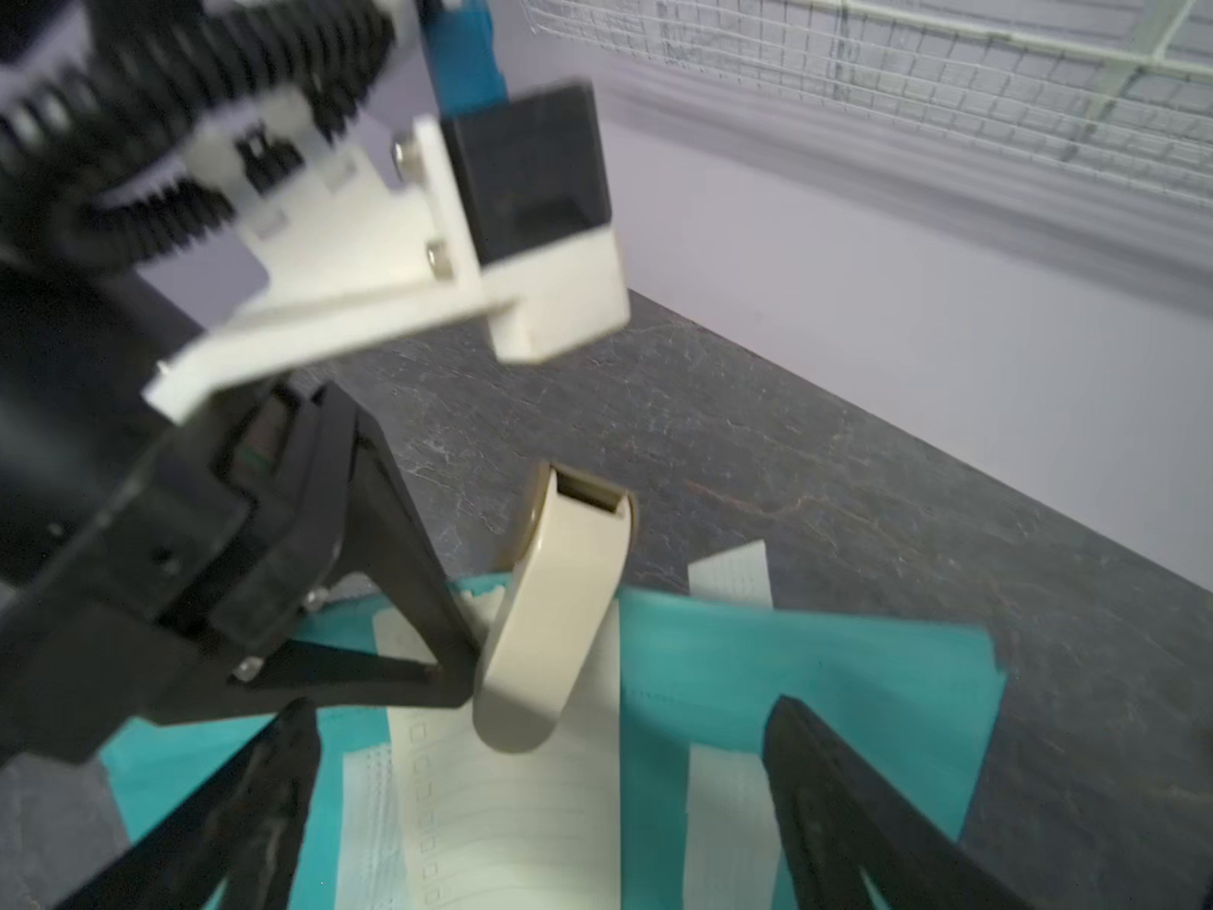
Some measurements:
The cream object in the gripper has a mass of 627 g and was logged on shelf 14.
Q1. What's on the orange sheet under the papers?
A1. The sheet is teal, not orange; lined papers lie on it.

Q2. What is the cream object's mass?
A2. 627 g

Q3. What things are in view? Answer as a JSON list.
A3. ["black robot gripper", "cream rounded object", "teal sheet", "lined papers", "dark veined surface", "pale wall", "white wire mesh", "black corrugated tube"]

Q4. Say how far the object located at 518,820 is from the beige plastic stapler located at 553,622. Roughly is fine. Reply in plain English.
A4. ~6 cm

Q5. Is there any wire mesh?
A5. Yes, there is white wire mesh in view.

Q6. Range to the beige plastic stapler located at 553,622? Roughly is fine. Reply in plain English.
A6. Estimated at 13 cm.

